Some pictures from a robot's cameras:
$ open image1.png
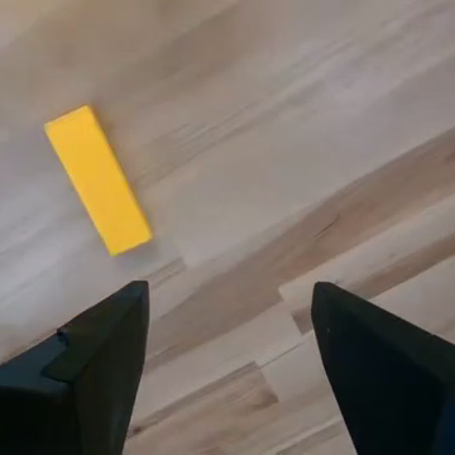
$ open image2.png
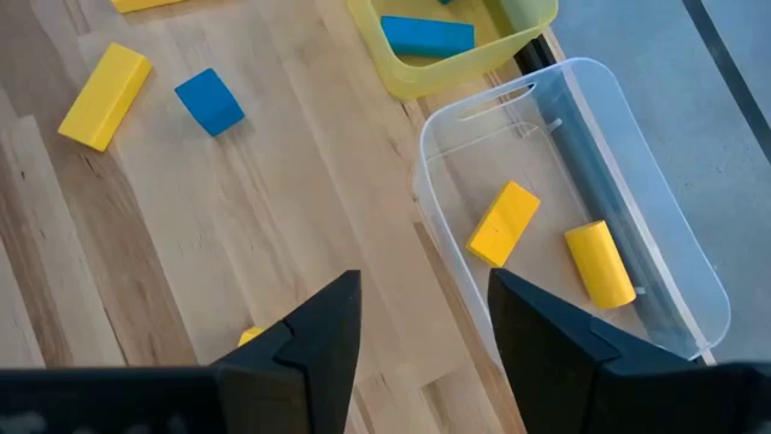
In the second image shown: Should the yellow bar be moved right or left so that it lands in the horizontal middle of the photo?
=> right
